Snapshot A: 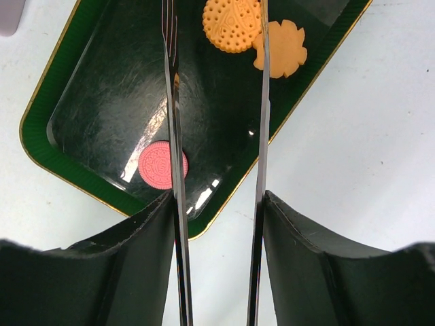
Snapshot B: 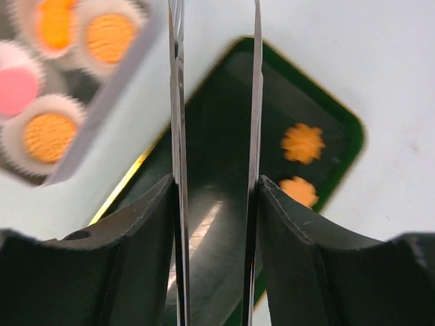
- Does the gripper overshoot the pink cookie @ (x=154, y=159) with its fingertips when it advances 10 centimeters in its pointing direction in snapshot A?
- yep
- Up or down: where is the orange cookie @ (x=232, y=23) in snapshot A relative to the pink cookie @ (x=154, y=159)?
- up
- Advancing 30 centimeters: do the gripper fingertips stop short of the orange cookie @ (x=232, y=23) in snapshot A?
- nope
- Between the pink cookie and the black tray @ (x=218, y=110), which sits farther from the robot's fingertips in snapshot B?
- the pink cookie
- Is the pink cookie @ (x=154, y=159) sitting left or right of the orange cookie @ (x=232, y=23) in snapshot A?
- left
